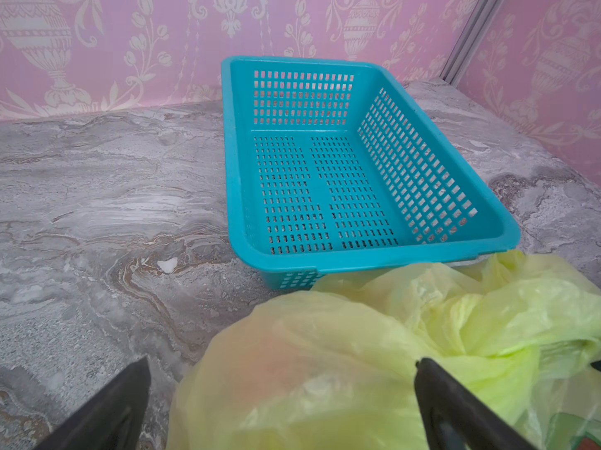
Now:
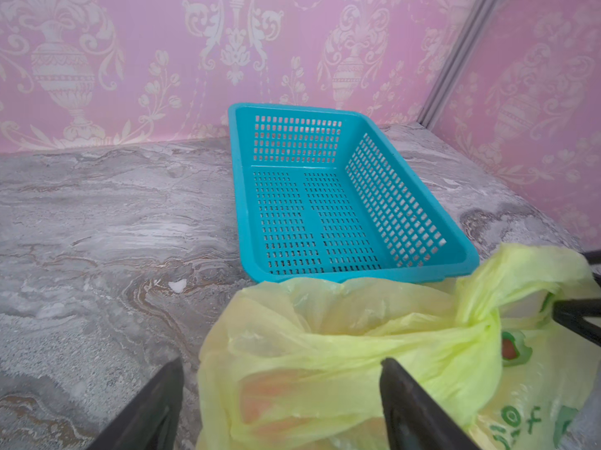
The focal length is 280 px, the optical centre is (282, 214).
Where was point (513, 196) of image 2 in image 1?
[550, 159]
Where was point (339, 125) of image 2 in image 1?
[351, 79]
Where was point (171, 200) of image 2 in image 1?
[163, 170]
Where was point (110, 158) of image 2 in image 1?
[96, 125]
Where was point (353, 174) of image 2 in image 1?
[367, 136]
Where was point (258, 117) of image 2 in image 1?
[257, 72]
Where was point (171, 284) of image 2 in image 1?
[160, 264]
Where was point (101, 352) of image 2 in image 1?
[81, 340]
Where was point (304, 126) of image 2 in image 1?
[310, 82]
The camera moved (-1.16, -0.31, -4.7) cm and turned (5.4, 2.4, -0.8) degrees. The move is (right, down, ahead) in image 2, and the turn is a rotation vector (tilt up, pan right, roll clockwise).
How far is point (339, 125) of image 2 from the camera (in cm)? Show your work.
Same point in image 1: (351, 79)
Lens distortion: small, but non-square pixels can throw off triangulation
Estimated depth ≈ 53.2 cm
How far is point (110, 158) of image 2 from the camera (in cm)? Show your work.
Same point in image 1: (96, 125)
Lens distortion: small
With the camera's turn undone = (96, 125) rotated by (-5.4, -2.4, 0.8) degrees = (85, 149)
Parallax in x = 85 − 110 = -25 px
Pixels from centre = 85 − 282 = -197 px
Depth = (focal length × move right − pixels from centre × move ahead) / parallax = (280 × (-1.16) − (-197) × (-4.7)) / (-25) = (-324.8 − 925.9) / (-25) = -1250.7 / (-25) = 50.0 cm
